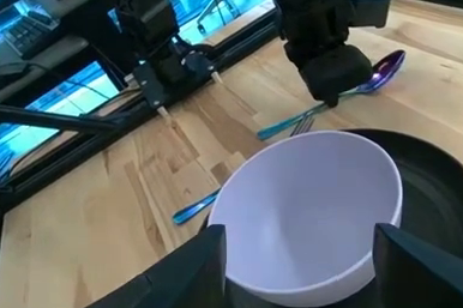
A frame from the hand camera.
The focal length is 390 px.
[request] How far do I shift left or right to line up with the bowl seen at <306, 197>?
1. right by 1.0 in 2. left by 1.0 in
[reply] 1
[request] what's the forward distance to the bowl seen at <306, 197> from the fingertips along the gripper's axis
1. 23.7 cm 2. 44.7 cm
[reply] 1
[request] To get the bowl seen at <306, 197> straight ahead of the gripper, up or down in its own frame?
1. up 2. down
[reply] 2
